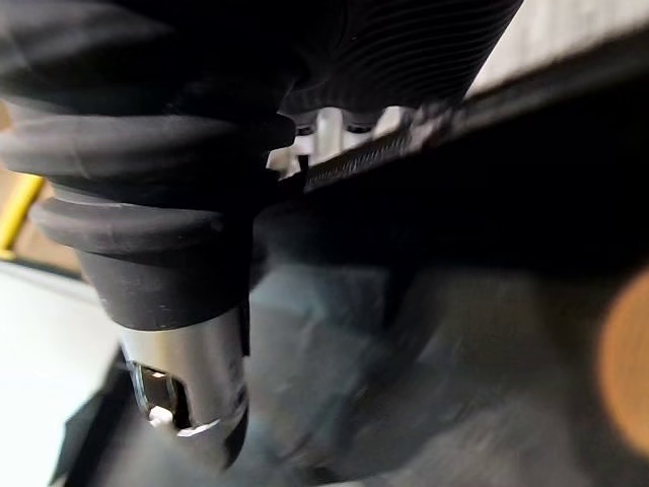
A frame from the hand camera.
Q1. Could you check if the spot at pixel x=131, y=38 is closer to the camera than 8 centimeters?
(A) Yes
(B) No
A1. A

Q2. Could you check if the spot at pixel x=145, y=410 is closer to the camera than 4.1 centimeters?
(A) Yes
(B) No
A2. B

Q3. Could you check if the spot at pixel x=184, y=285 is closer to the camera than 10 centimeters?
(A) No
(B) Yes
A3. B

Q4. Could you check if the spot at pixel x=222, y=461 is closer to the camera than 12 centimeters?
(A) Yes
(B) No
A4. A

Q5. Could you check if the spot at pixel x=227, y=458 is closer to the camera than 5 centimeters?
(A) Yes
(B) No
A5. B

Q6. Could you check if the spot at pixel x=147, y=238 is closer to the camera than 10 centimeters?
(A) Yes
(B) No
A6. A

